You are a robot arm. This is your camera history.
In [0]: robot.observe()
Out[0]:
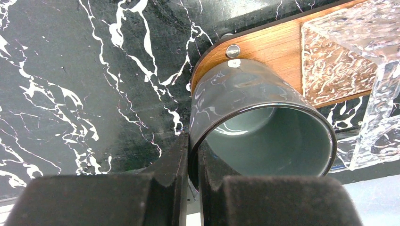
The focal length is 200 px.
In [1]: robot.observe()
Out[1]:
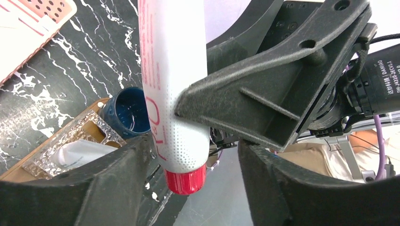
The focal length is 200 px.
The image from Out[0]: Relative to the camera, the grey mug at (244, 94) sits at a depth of 11.6 cm.
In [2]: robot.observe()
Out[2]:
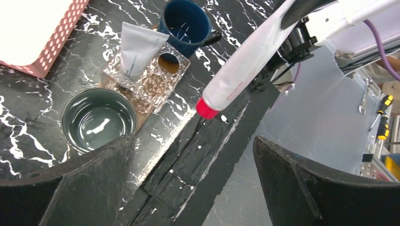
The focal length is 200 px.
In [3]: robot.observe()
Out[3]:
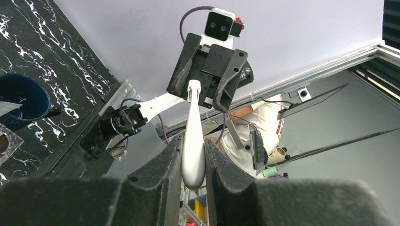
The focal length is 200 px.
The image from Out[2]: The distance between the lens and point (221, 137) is 46.0 cm.
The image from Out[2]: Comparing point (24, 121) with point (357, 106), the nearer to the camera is point (24, 121).
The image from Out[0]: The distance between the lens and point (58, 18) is 17.2 cm.
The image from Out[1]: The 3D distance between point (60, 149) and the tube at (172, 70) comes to 23.5 cm.
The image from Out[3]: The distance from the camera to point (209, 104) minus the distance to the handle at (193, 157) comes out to 20.0 cm.
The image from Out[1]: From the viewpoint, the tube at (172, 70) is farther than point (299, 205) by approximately 3.1 cm.
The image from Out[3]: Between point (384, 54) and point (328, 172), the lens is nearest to point (384, 54).
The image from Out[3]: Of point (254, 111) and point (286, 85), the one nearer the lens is point (286, 85).
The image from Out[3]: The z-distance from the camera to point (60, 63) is 58.6 cm.
